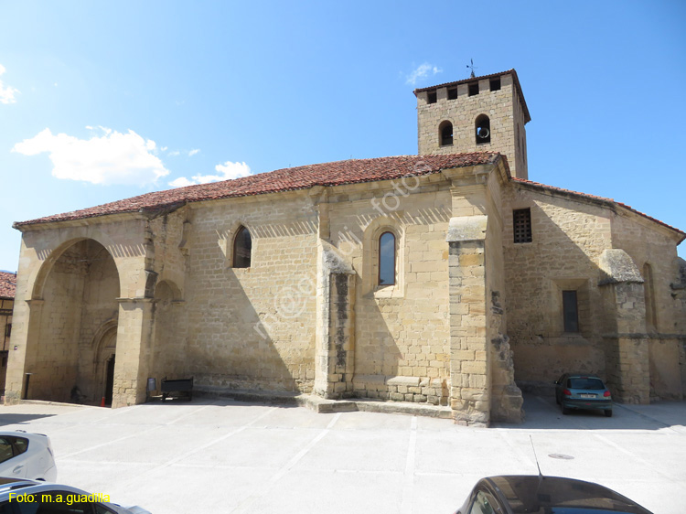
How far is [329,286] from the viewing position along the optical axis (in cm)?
1264

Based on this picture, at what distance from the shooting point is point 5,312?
21.0m

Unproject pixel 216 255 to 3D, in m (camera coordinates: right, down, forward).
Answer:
(-4.51, -0.05, 15.41)

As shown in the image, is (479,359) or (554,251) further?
(554,251)

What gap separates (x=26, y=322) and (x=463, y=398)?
15.4 metres

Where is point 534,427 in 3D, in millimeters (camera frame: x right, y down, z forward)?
(4686, 4171, 10586)

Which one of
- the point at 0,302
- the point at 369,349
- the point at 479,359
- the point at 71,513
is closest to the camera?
the point at 71,513

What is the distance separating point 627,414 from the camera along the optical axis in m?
12.0

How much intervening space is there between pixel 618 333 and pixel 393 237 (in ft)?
24.9

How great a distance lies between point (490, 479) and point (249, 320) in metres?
11.6

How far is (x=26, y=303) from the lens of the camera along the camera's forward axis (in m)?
16.0

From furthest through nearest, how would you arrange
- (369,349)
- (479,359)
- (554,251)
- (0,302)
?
(0,302) > (554,251) > (369,349) > (479,359)

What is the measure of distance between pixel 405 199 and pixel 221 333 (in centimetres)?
766

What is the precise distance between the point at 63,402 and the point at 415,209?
14.0 metres

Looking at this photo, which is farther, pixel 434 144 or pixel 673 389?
pixel 434 144

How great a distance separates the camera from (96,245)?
17.8 metres

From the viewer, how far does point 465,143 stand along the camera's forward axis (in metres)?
20.4

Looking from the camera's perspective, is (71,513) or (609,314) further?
(609,314)

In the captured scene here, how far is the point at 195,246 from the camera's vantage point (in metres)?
15.8

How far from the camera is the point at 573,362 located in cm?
1456

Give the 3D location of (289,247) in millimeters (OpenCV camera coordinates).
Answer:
(-1763, -316, 14266)

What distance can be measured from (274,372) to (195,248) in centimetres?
546

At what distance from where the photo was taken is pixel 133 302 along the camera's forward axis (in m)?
14.1
